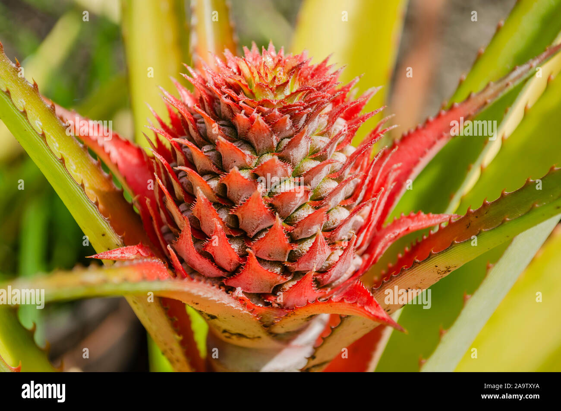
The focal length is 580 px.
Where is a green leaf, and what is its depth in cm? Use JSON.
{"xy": [488, 297], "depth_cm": 29.1}
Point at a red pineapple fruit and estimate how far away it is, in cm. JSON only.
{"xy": [276, 193], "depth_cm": 25.1}
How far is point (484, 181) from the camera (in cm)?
31.6
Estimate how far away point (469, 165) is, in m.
0.32
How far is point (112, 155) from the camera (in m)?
0.29
